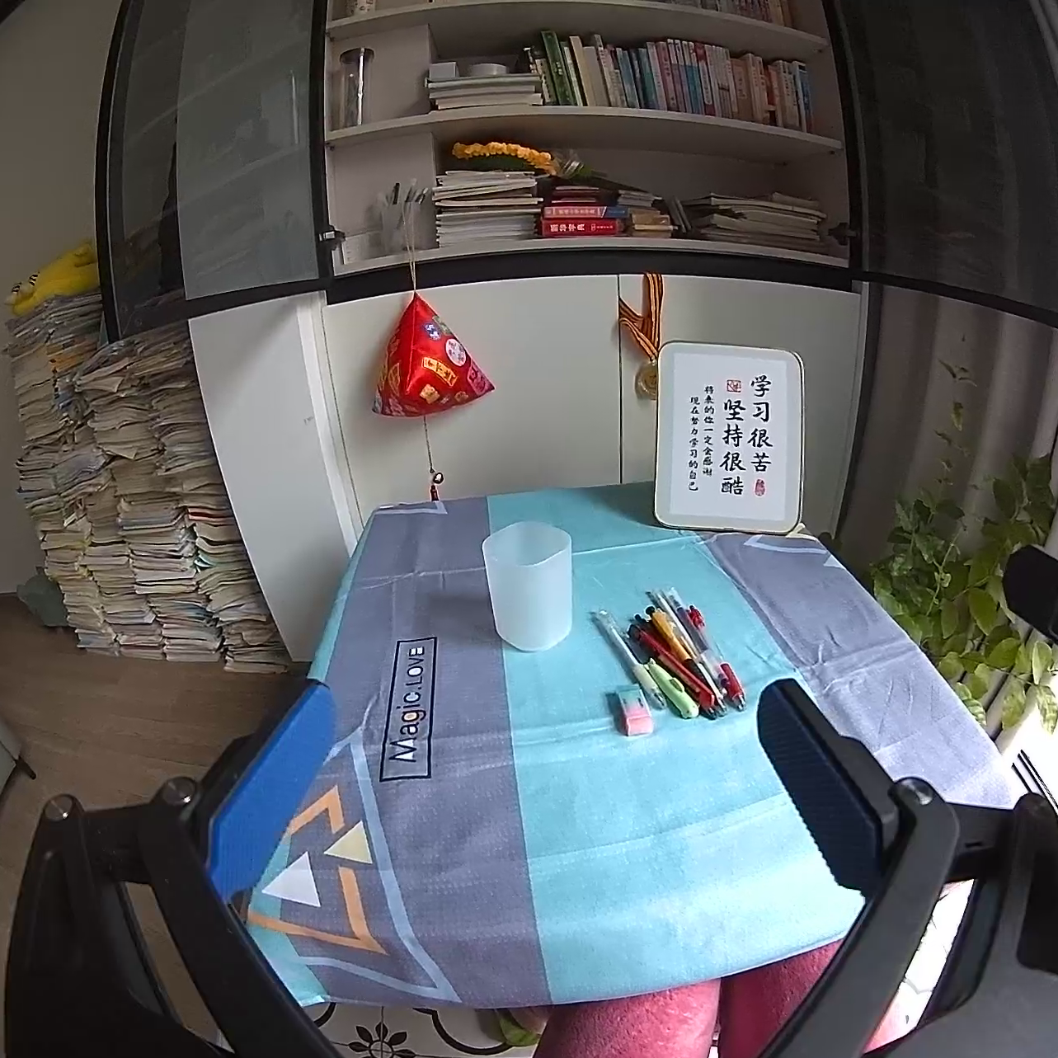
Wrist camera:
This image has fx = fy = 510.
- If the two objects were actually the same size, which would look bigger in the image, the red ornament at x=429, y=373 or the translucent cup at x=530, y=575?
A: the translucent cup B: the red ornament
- A: the translucent cup
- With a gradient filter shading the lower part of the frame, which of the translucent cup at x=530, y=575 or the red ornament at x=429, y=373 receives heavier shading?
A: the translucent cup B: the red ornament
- A: the translucent cup
